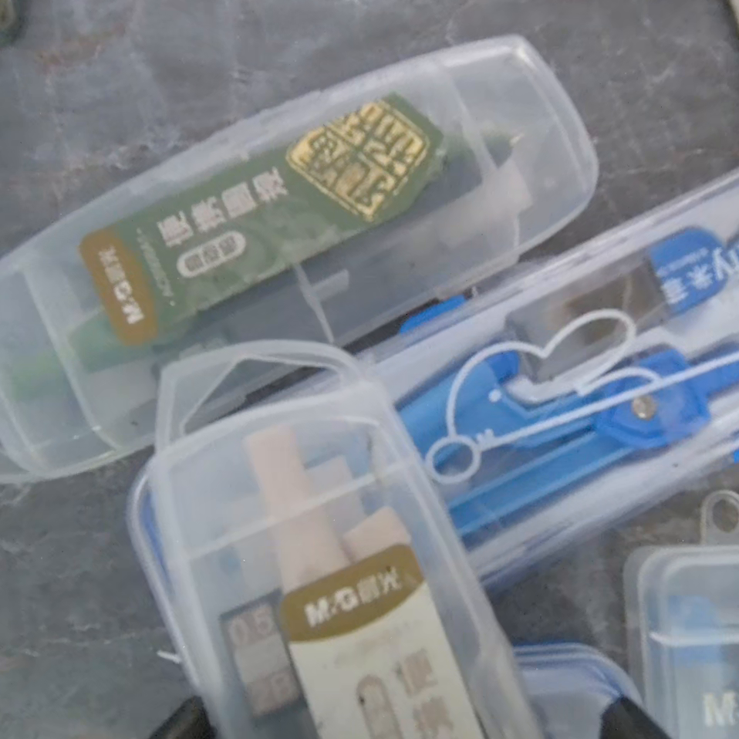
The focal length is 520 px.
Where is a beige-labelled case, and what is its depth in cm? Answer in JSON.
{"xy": [364, 676], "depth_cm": 7.6}
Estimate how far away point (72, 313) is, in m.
0.097
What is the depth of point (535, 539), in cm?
10.5
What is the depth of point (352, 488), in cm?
8.4
